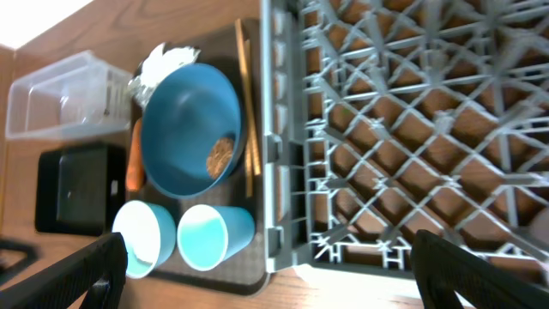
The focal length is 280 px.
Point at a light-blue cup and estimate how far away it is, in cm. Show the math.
Pixel: (210, 248)
Opposite edges: (180, 252), (244, 209)
Size in pixels = sqrt((244 - 180)^2 + (252 - 209)^2) = 77 px
Real size ≈ 9.8 cm
Depth = focal length * real size / size in pixels = 280 * 9.8 / 77 = 35.6 cm
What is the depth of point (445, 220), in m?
0.29
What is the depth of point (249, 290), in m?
0.39
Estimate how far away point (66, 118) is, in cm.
67.8
